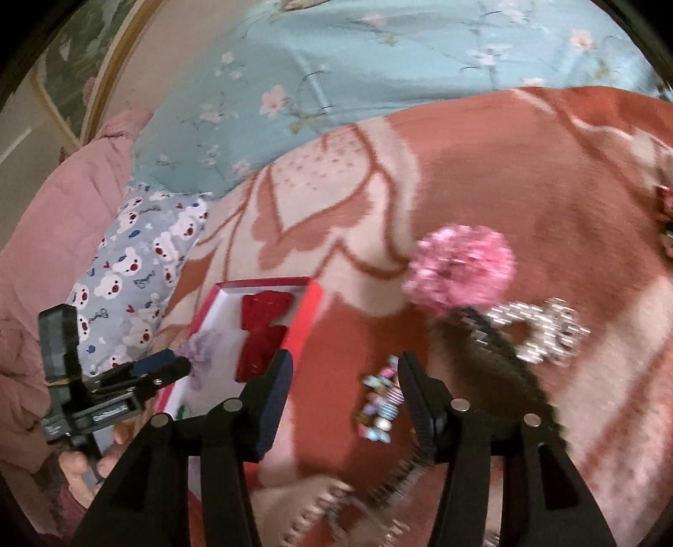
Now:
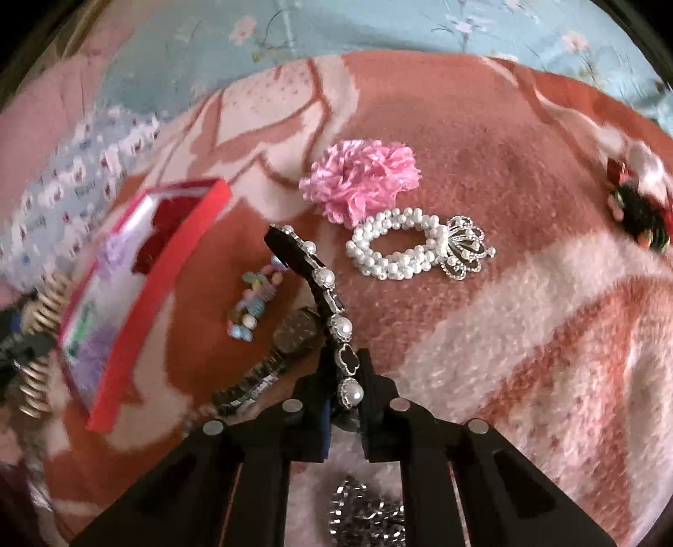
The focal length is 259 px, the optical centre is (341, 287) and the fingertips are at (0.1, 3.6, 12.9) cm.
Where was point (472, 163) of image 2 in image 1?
[548, 232]
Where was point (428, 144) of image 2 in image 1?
[505, 216]
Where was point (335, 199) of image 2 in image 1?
[446, 301]
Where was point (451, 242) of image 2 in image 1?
[552, 330]
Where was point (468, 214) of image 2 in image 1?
[558, 294]
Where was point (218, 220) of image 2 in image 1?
[318, 320]
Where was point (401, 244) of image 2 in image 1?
[510, 338]
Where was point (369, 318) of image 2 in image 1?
[498, 413]
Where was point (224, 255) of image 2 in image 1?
[336, 358]
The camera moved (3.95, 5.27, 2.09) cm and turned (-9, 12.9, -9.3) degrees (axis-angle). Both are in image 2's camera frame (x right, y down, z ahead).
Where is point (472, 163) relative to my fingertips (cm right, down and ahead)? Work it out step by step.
In image 1: (548, 232)
Lens distortion: too large to triangulate
Depth by eye ~ 17.4 cm
Right of the camera ~ 10.7 cm
Down from the camera ~ -10.1 cm
Offset = (right, down, depth) - fingertips = (10.7, -10.1, 17.4) - (0.1, 3.6, 12.9) = (10.6, -13.7, 4.5) cm
Is that point where the fingertips would close? no
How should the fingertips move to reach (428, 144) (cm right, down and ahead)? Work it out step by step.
In image 1: (505, 216)
Lens distortion: too large to triangulate
Depth by eye ~ 20.3 cm
Right of the camera ~ 8.0 cm
Down from the camera ~ -13.2 cm
Offset = (right, down, depth) - fingertips = (8.0, -13.2, 20.3) - (0.1, 3.6, 12.9) = (7.9, -16.8, 7.4) cm
Is that point where the fingertips would close? no
